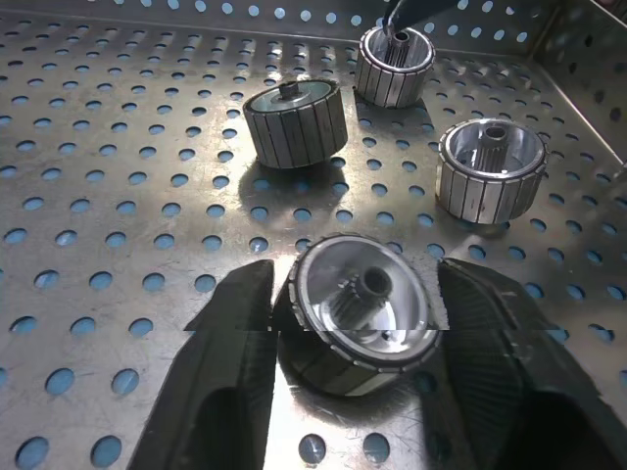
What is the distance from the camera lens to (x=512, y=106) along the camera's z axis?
0.666ft

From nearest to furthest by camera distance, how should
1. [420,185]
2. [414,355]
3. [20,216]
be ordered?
[414,355] → [20,216] → [420,185]

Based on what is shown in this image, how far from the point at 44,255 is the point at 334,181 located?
10.2 cm

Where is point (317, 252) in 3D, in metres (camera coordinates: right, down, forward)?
(0.001, 0.004, 0.097)

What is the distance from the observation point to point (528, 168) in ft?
0.421

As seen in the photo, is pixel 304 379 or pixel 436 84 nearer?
pixel 304 379

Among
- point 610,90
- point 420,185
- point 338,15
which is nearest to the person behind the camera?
point 420,185

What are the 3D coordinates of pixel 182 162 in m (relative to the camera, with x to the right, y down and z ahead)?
(-0.052, -0.030, 0.149)

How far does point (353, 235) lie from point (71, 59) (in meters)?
0.181

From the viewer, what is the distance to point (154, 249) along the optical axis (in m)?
0.120

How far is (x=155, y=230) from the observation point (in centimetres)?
12.5

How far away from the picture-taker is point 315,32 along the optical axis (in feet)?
0.743

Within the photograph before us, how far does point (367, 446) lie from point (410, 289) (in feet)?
0.129

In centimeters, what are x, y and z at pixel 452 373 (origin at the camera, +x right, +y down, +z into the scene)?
(3.5, 3.5, 9.8)

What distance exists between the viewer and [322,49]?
0.221m

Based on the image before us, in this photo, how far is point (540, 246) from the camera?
13.8cm

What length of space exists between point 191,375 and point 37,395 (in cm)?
5.5

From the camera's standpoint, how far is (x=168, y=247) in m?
0.122

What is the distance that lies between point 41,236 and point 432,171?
0.145 meters

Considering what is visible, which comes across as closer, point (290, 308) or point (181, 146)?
point (290, 308)

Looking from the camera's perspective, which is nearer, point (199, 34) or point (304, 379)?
point (304, 379)

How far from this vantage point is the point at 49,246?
4.61 inches
